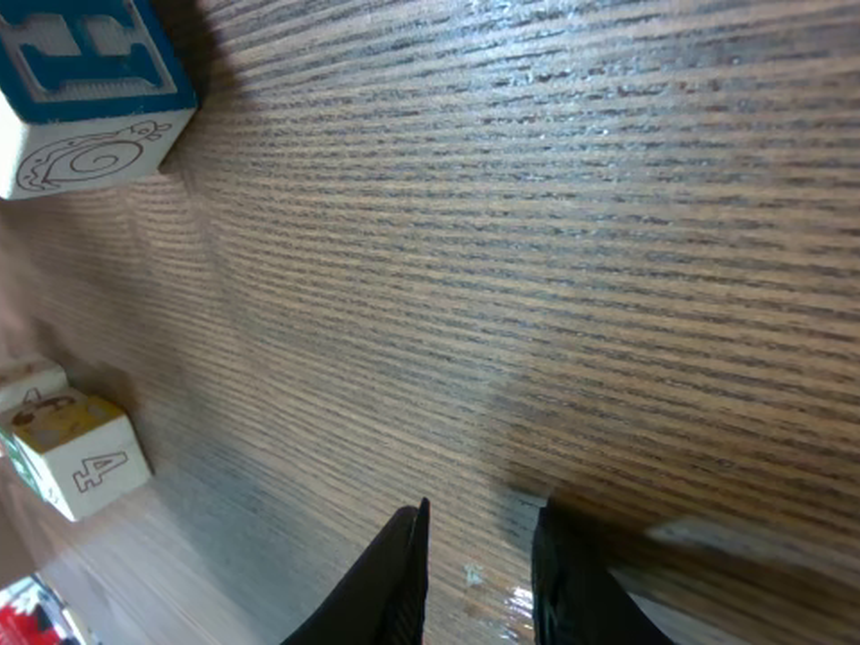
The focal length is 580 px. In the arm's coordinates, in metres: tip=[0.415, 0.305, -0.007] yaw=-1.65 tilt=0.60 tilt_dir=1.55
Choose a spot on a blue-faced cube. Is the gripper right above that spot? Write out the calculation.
Blue-faced cube: at (61, 83)
Where the gripper would land: (507, 506)
Error right in the picture ≈ -0.072 m
Error up in the picture ≈ 0.066 m
Picture right, in the arm's axes = (cos(yaw), sin(yaw)) = (cos(-1.65), sin(-1.65)) = (-0.079, -0.997)
Picture up, in the arm's axes = (-sin(yaw), cos(yaw)) = (0.997, -0.079)
Move = error right * picture right + error up * picture up = -0.072 * (-0.079, -0.997) + 0.066 * (0.997, -0.079) = (0.071, 0.067) m
Goal = tip + move = (0.415, 0.305) + (0.071, 0.067) = (0.486, 0.372) m
Distance to move = sqrt(0.071^2 + 0.067^2) = 0.098 m
Lined up (within 0.02 m)? 0.098 >= 0.02, so no
